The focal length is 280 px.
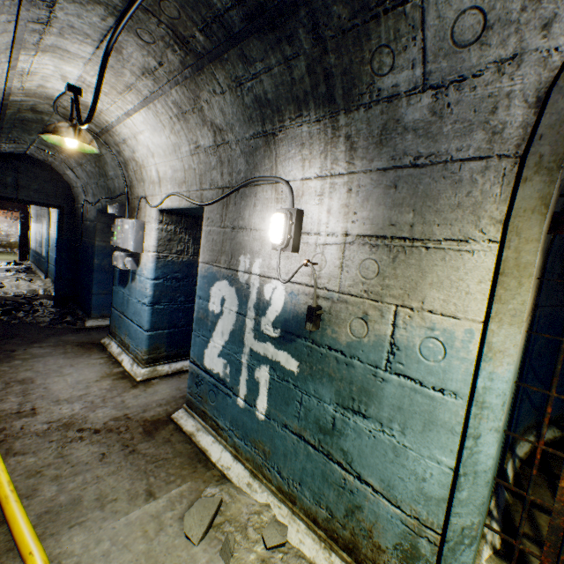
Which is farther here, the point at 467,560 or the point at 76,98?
the point at 76,98

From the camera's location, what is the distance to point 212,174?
2465mm

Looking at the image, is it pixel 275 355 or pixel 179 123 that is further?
pixel 179 123

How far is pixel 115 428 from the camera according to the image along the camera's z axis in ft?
8.51

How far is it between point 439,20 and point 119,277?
447cm

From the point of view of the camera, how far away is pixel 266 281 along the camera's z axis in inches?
80.4

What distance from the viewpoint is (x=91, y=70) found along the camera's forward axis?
7.62 feet

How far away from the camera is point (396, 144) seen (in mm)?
1376

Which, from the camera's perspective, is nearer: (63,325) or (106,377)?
(106,377)

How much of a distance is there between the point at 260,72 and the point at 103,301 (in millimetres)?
5156

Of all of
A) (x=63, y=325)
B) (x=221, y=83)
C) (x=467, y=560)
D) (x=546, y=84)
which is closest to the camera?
(x=546, y=84)

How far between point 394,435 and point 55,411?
3.10m

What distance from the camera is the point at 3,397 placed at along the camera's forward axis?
9.36ft

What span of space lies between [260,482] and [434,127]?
241cm

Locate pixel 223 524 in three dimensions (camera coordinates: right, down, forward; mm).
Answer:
(-375, 1554, 1805)

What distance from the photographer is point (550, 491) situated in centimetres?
250

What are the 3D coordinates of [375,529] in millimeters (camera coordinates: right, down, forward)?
(485, 1277, 1457)

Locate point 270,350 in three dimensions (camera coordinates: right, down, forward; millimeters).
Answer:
(-78, 484, 2000)

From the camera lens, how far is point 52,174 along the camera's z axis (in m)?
5.79

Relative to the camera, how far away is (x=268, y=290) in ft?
6.65

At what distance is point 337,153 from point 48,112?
12.2 ft

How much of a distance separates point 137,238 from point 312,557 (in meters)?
3.48

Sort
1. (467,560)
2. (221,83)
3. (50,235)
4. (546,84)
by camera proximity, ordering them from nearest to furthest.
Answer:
1. (546,84)
2. (467,560)
3. (221,83)
4. (50,235)
